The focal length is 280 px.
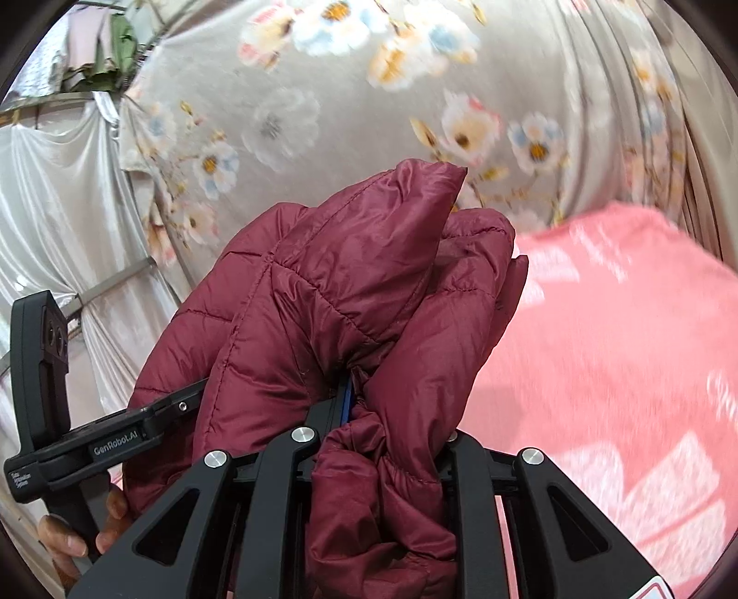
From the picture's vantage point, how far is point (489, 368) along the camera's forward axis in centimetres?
40.1

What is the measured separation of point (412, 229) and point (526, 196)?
0.707 meters

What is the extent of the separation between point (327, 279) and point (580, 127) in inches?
31.24

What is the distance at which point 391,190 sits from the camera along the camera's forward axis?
11.5cm

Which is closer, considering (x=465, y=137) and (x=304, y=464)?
(x=304, y=464)

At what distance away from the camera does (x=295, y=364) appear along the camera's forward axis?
0.369 ft

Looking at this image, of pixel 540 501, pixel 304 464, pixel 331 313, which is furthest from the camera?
pixel 331 313

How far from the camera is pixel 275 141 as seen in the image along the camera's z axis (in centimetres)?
58.7

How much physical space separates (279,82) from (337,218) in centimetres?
66.3

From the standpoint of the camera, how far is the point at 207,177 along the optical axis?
65.8 cm

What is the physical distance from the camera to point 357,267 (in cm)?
10.2

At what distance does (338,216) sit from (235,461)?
103 millimetres

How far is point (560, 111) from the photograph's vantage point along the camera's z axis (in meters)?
0.463

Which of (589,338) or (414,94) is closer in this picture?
(589,338)

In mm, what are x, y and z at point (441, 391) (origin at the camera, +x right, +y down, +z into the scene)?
(21, 24, 79)

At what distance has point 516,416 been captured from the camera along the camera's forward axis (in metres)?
0.306

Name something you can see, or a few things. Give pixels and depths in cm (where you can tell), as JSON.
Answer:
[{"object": "jacket", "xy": [323, 300], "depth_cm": 10.3}, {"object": "silver drape", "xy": [56, 221]}]

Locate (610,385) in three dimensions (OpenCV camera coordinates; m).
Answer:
(0.304, 0.097, 0.257)
